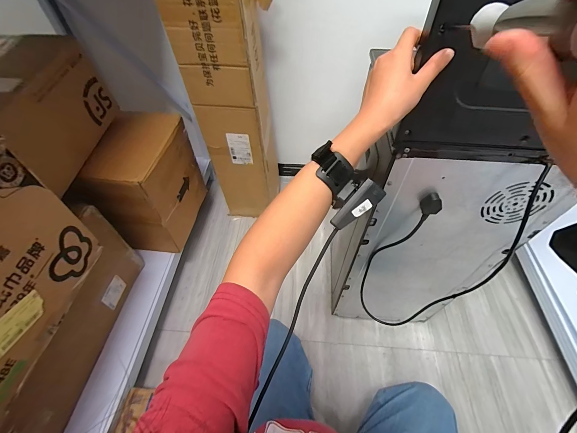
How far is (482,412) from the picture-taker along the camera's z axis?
31.68 inches

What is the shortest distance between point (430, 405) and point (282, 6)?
120.6cm

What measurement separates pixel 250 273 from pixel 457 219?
16.39 inches

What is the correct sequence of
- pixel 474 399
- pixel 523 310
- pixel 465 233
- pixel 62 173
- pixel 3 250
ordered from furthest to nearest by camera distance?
pixel 523 310, pixel 474 399, pixel 62 173, pixel 465 233, pixel 3 250

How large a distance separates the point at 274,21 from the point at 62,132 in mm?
728

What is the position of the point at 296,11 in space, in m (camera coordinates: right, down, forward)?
(0.026, -0.691, 0.921)

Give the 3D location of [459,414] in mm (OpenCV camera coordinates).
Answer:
(504, 583, 803)

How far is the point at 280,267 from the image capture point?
29.7cm

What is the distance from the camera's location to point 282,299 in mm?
1017

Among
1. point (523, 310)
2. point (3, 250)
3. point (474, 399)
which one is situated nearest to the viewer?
point (3, 250)

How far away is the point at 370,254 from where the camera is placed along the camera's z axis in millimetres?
629

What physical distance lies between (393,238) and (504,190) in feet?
0.68

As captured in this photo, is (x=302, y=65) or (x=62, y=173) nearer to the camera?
(x=62, y=173)

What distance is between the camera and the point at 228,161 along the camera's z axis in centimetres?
100.4

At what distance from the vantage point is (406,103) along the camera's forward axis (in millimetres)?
297

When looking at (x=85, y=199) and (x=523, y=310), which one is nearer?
(x=85, y=199)

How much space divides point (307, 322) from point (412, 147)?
2.429 ft

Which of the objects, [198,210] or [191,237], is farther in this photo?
[191,237]

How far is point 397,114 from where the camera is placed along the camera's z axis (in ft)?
0.98

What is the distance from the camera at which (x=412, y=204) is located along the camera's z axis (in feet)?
1.62

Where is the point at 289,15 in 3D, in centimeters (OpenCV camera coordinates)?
(0.3, -68.5, 92.8)

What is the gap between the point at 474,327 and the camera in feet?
3.11

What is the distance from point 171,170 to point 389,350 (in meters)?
0.91
